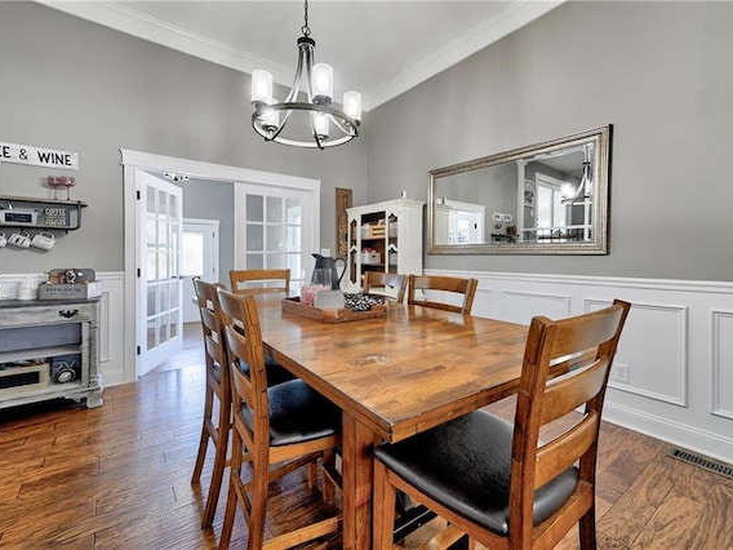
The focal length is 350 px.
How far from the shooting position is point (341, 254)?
4382mm

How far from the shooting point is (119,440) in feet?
6.85

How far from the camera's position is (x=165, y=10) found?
2937 millimetres

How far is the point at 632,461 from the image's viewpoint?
2021 mm

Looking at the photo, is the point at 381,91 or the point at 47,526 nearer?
the point at 47,526

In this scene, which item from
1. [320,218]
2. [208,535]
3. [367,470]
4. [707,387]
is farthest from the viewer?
[320,218]

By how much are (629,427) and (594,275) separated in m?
1.03

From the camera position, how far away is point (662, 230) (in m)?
2.26

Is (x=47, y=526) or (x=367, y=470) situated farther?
(x=47, y=526)

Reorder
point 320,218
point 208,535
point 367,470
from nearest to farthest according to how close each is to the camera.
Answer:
point 367,470 → point 208,535 → point 320,218

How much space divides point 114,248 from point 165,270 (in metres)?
0.66

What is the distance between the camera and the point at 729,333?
2.04 metres

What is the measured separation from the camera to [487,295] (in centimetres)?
324

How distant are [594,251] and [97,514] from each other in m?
3.20

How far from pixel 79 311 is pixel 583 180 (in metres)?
3.77

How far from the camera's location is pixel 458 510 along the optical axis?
0.85 m

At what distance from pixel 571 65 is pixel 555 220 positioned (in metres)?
1.13

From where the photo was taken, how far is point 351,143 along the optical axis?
444 centimetres

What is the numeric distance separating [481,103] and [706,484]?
3040 millimetres

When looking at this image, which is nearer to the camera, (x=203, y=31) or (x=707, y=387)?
(x=707, y=387)

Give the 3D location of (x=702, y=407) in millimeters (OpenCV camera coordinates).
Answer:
(1961, 774, 2131)

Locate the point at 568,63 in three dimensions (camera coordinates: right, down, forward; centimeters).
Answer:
(149, -157, 267)

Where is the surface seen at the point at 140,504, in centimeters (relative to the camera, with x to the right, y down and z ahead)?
(-103, 104, 156)
